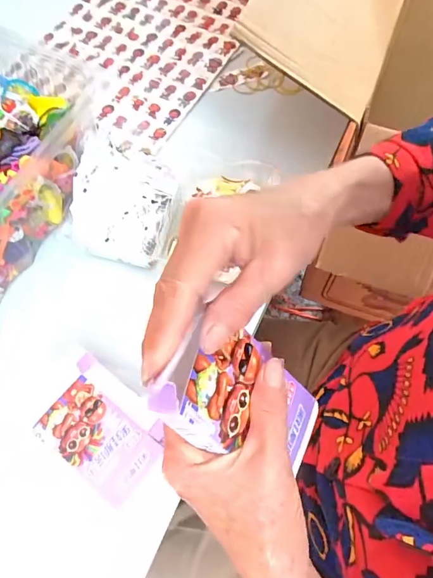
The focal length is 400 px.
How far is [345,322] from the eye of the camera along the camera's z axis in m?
0.53

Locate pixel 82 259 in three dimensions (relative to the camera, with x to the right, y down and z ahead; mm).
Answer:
(-150, -33, 450)

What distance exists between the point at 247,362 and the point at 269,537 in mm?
87

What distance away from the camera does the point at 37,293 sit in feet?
1.47

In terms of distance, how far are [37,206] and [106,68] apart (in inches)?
11.54

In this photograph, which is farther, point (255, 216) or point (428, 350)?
point (428, 350)

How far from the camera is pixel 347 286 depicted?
0.47m

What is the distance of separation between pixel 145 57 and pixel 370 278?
48.2 centimetres

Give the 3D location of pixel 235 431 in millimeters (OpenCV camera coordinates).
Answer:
(10, 76, 214)

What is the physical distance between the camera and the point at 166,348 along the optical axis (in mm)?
187

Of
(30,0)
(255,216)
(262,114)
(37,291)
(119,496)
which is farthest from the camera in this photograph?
(30,0)

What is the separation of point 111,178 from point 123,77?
22.3 cm

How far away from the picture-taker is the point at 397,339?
0.30 meters

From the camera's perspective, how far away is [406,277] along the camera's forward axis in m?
0.45

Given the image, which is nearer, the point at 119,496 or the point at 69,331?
the point at 119,496

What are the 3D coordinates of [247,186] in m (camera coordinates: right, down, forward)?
(0.037, -0.123, 0.483)

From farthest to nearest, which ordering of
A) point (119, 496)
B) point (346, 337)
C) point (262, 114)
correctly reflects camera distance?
point (262, 114) > point (346, 337) > point (119, 496)

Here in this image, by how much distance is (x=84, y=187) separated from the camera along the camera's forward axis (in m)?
0.47

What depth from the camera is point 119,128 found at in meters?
0.57

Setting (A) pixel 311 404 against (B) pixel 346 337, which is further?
(B) pixel 346 337

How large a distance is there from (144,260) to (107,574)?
1.141 feet

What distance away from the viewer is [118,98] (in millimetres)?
597

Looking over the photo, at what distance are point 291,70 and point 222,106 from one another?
6.73 inches
